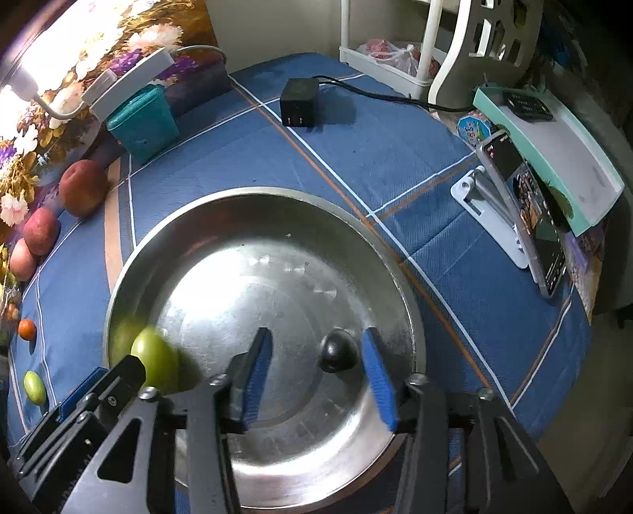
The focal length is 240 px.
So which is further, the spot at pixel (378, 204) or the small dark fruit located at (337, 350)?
the spot at pixel (378, 204)
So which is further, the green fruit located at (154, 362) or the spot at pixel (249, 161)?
the spot at pixel (249, 161)
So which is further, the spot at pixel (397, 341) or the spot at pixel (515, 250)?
the spot at pixel (515, 250)
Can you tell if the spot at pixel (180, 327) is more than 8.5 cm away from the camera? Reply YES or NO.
YES
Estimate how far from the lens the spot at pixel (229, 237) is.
approx. 18.6 cm
